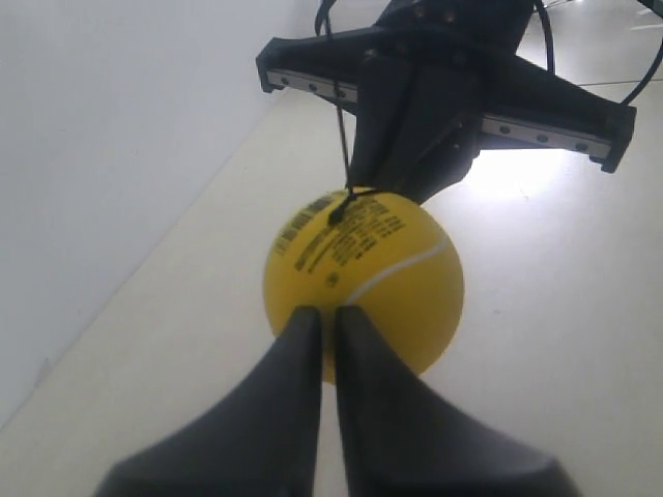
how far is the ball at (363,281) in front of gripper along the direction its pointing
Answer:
0.5 in.
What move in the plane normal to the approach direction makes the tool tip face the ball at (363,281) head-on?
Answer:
0.3 in right and 0.6 in up.
